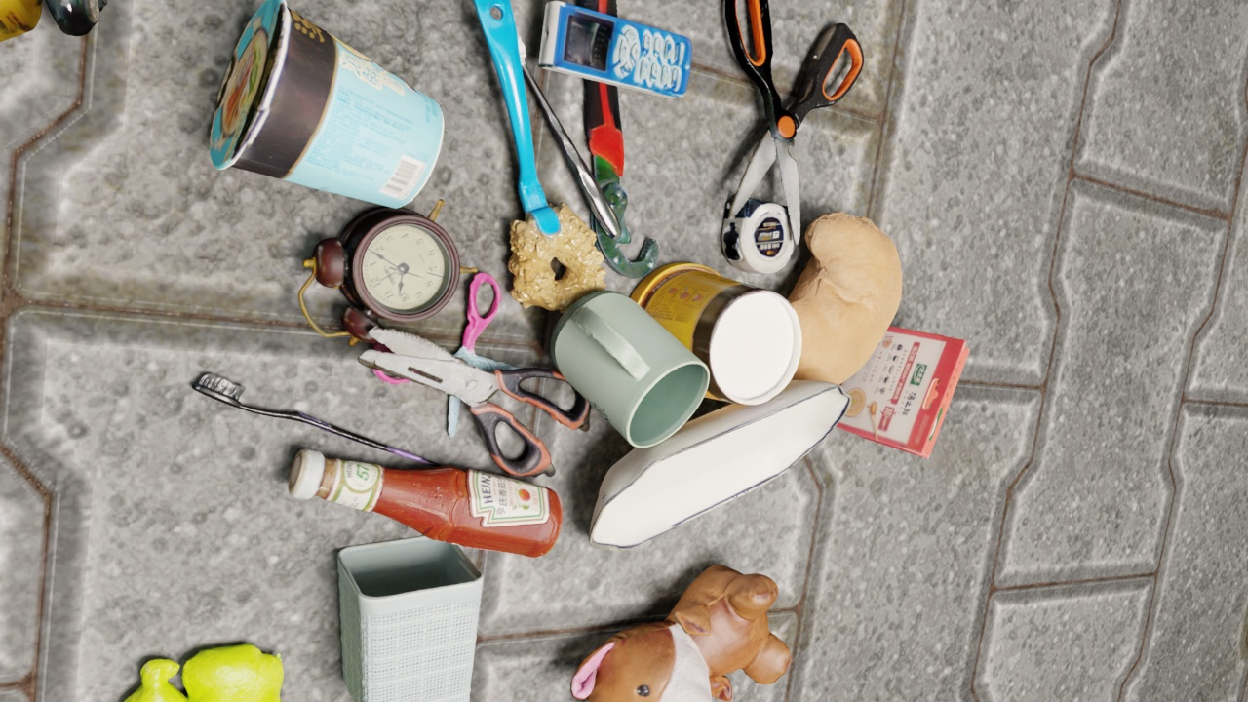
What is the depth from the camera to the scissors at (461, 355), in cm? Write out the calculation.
Edge pixels: (486, 272), (392, 383)
Real size parallel to the image plane ~ 11.2 cm
Size in pixels = sqrt((486 - 392)**2 + (383 - 272)**2) = 145 px
Focal length ~ 890 px
Depth = focal length * real size / size in pixels = 890 * 11.2 / 145 = 68.7 cm
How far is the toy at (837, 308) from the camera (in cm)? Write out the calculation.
Edge pixels: (864, 217), (820, 381)
Real size parallel to the image plane ~ 15.7 cm
Size in pixels = sqrt((864 - 820)**2 + (381 - 217)**2) = 170 px
Depth = focal length * real size / size in pixels = 890 * 15.7 / 170 = 82.2 cm
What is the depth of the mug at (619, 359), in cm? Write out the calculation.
Edge pixels: (568, 307), (685, 423)
Real size parallel to the image plane ~ 12.4 cm
Size in pixels = sqrt((685 - 568)**2 + (423 - 307)**2) = 165 px
Depth = focal length * real size / size in pixels = 890 * 12.4 / 165 = 66.9 cm
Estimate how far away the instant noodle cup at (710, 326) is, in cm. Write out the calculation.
Edge pixels: (671, 263), (778, 394)
Real size parallel to the image plane ~ 14.1 cm
Size in pixels = sqrt((778 - 671)**2 + (394 - 263)**2) = 169 px
Depth = focal length * real size / size in pixels = 890 * 14.1 / 169 = 74.3 cm
